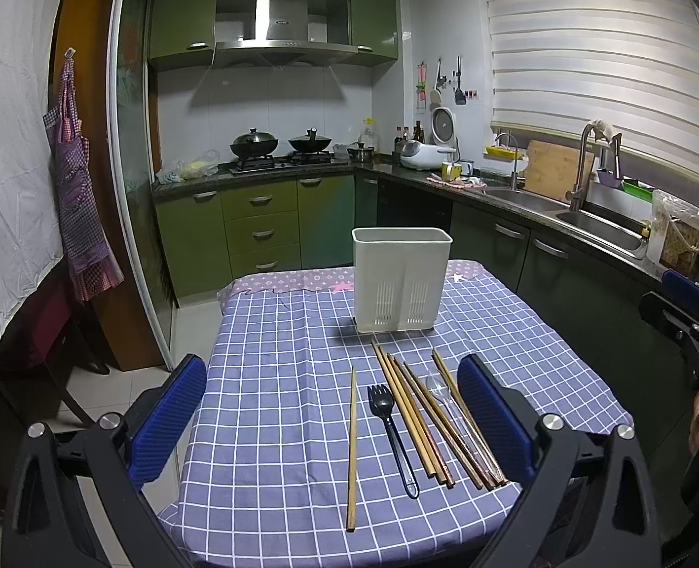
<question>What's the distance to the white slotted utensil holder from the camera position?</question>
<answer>The white slotted utensil holder is at a depth of 0.445 m.</answer>
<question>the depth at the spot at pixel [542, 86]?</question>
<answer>The depth of the spot at pixel [542, 86] is 1.109 m.</answer>
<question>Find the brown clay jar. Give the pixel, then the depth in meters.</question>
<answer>I can't answer that: there isn't a brown clay jar in the photo.</answer>
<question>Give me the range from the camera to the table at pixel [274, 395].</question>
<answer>Along the camera's viewing axis, the table at pixel [274, 395] is 0.371 m out.</answer>
